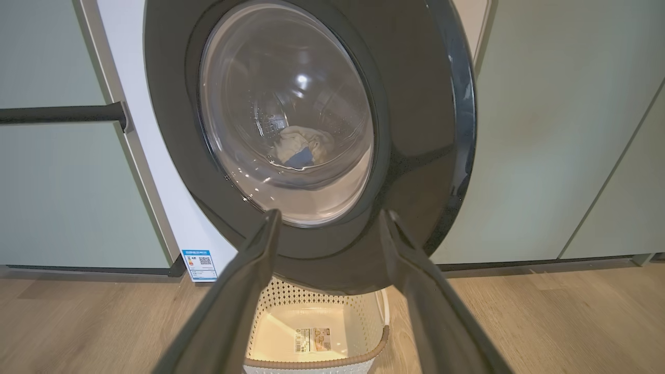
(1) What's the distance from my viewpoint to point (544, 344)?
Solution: Point (544, 344) sits about 564 mm away.
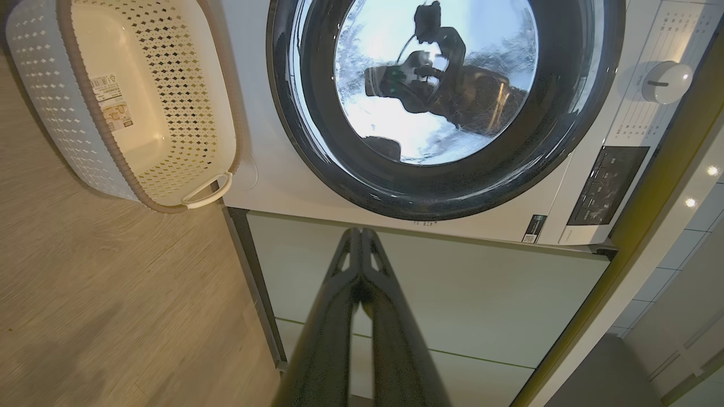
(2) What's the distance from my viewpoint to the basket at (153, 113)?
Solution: The basket at (153, 113) sits about 475 mm away.
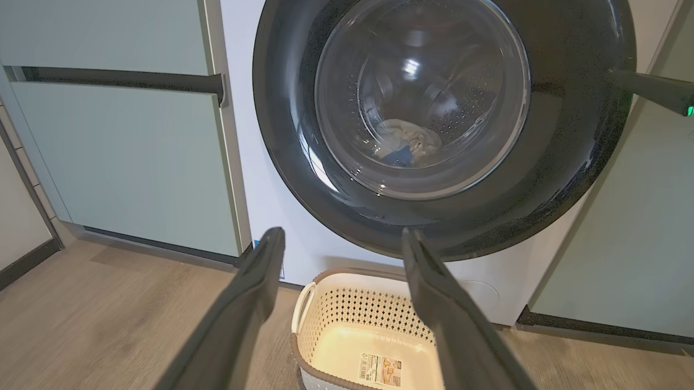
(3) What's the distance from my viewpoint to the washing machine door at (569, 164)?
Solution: The washing machine door at (569, 164) sits about 393 mm away.
